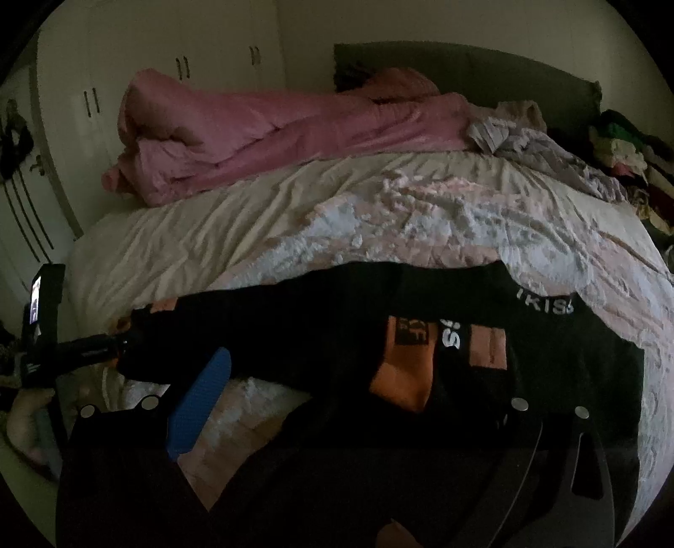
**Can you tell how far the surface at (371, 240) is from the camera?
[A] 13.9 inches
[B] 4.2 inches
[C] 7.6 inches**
A

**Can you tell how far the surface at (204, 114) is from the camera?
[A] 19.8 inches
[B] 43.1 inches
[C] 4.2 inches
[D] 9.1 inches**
A

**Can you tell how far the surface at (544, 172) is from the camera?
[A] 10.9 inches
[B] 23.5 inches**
B

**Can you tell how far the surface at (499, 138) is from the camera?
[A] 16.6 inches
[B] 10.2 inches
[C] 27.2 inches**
C

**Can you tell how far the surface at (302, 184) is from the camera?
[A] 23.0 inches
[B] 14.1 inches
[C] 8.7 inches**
A

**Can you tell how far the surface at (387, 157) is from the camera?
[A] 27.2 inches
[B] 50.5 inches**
A

